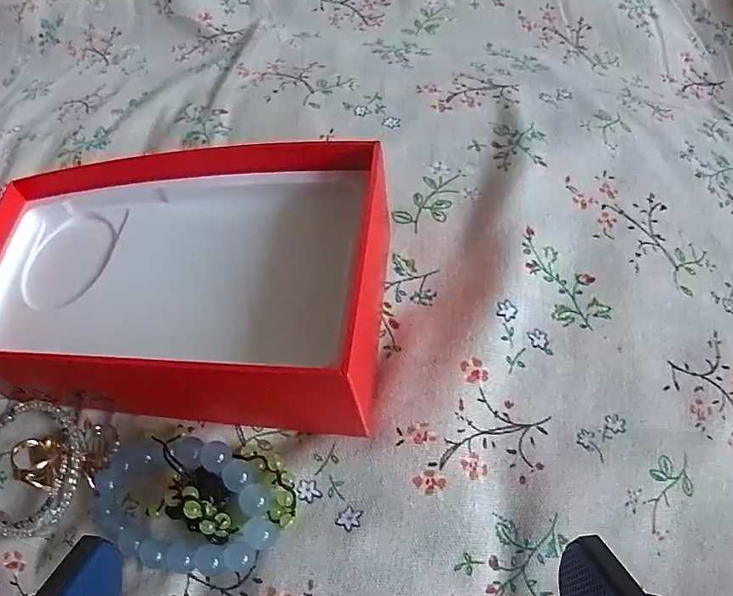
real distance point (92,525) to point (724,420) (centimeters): 27.2
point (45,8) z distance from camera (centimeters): 38.6
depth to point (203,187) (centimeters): 20.4
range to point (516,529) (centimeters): 17.3
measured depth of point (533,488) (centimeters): 17.9
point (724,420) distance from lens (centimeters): 18.3
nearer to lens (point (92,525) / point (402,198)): point (92,525)
